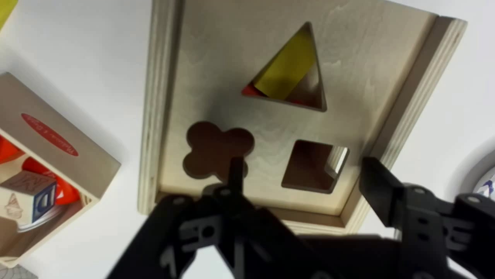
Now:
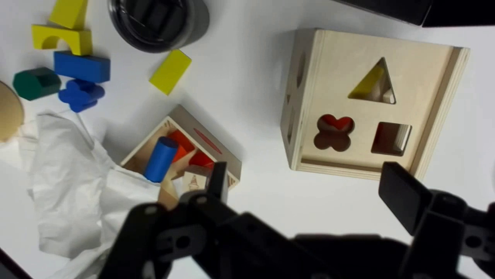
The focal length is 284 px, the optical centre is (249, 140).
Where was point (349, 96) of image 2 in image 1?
[244, 91]
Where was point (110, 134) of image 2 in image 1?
out of view
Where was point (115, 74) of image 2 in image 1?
out of view
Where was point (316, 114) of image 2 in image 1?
[184, 120]
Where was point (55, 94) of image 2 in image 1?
out of view
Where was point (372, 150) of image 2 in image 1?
[284, 183]
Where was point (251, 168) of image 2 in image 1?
[136, 172]
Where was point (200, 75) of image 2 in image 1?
[35, 25]
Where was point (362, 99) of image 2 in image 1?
[268, 99]
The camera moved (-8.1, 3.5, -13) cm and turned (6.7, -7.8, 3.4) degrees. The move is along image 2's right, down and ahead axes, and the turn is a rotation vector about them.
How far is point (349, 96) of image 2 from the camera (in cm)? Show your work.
In image 1: (244, 91)
Lens distortion: small
Corrected for the turn = (244, 91) rotated by (-6.7, 7.8, -3.4) degrees = (281, 124)
Shift in x = 281 - 349 = -68 px
Pixels from centre = 281 - 249 = 32 px
Depth = (focal length * move right - pixels from centre * move ahead) / shift = (284 * (-8.1) - 32 * (-13)) / (-68) = (-2300.4 - (-416)) / (-68) = -1884.4 / (-68) = 27.7 cm
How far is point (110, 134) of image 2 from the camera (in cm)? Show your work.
In image 1: out of view, so can't triangulate
Depth by eye ≈ 43.9 cm
